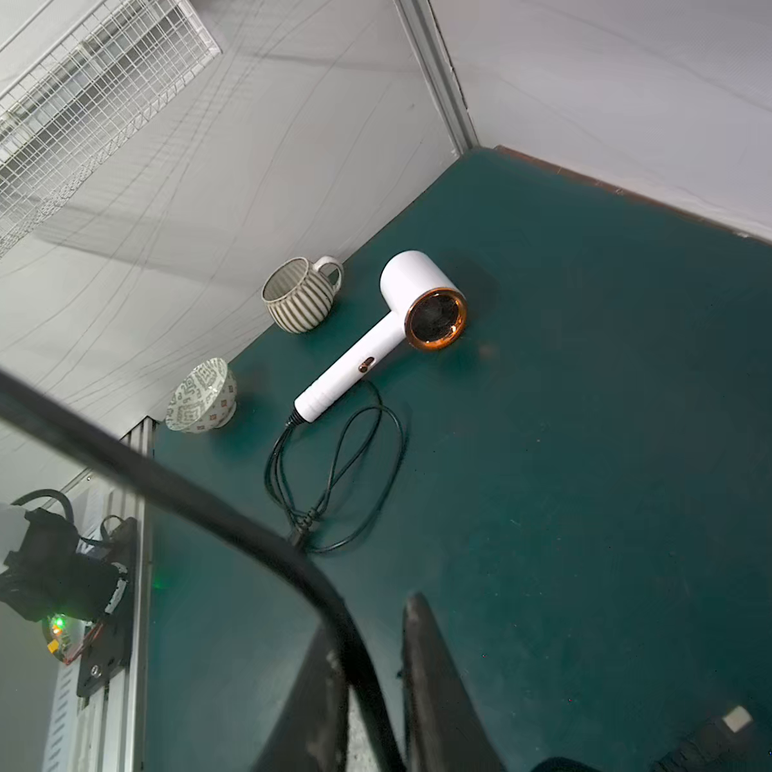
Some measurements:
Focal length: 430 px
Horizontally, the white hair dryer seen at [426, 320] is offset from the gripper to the right.
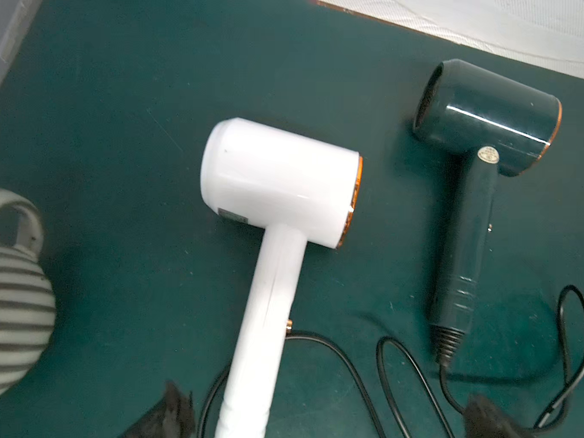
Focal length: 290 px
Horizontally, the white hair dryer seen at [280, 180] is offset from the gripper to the left.
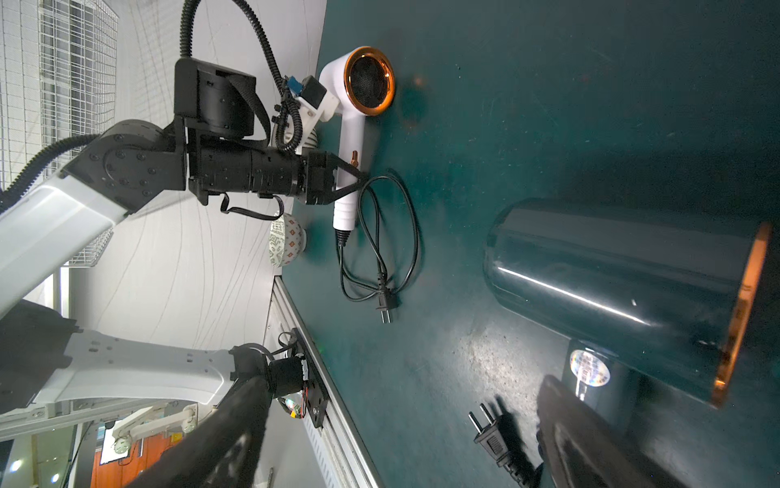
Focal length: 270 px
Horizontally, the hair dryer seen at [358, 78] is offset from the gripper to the left.
